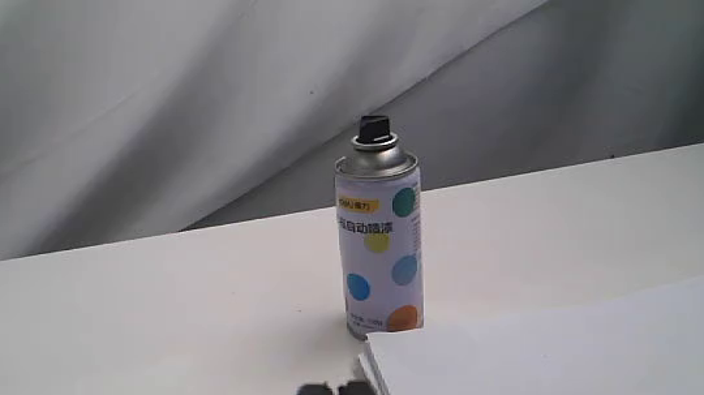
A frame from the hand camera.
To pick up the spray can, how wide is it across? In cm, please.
About 5.7 cm, judging by the image.
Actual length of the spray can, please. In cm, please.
Approximately 15.2 cm.
